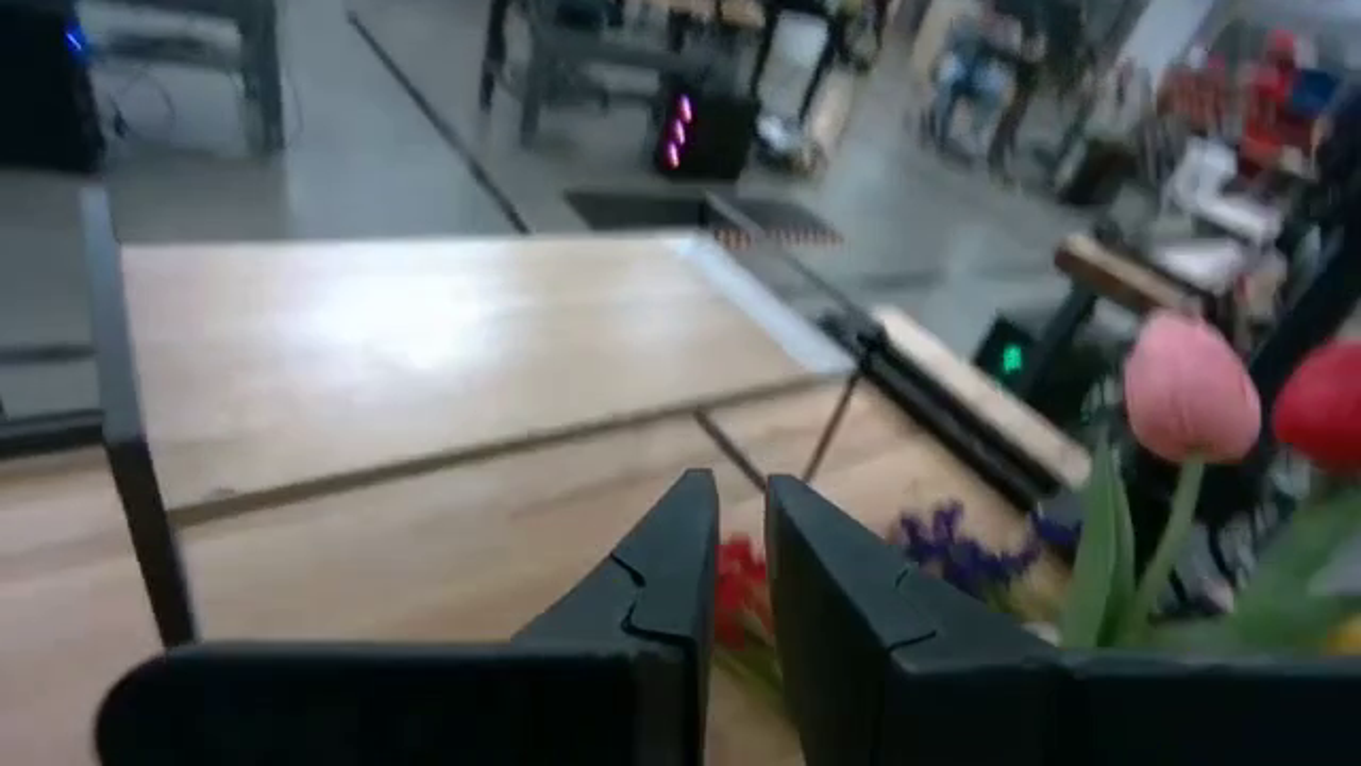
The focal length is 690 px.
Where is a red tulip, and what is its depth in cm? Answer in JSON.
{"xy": [1315, 415], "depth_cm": 23.7}
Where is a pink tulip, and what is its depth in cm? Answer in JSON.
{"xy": [1194, 405], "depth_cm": 19.9}
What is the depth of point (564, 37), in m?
3.27
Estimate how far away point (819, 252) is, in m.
3.51
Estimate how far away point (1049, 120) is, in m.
5.37
